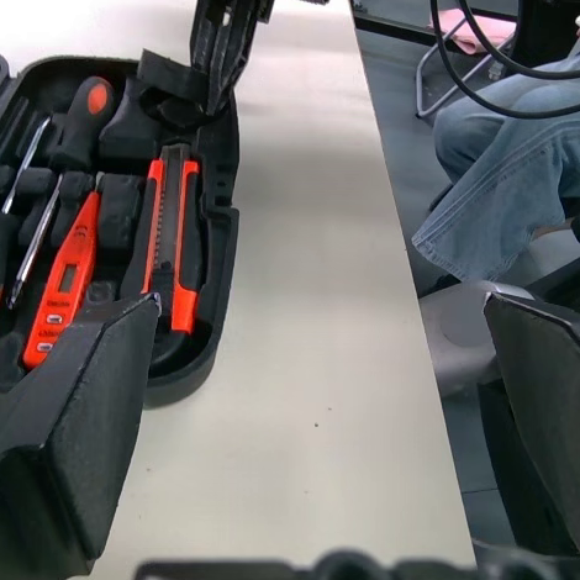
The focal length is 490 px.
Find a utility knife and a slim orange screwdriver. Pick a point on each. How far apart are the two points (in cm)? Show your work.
Utility knife: at (175, 241), depth ≈ 24.3 cm
Slim orange screwdriver: at (62, 284), depth ≈ 22.2 cm
Difference across the image ≈ 5.2 cm
Depth difference = 24.3 − 22.2 = 2.1 cm
Distance = √(difference across the image² + depth difference²) = √(5.2² + 2.1²) = 5.6 cm
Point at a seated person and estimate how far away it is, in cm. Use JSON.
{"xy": [531, 147], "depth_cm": 77.3}
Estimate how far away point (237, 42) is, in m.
0.276
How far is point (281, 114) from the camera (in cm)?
35.1
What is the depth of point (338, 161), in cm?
32.9
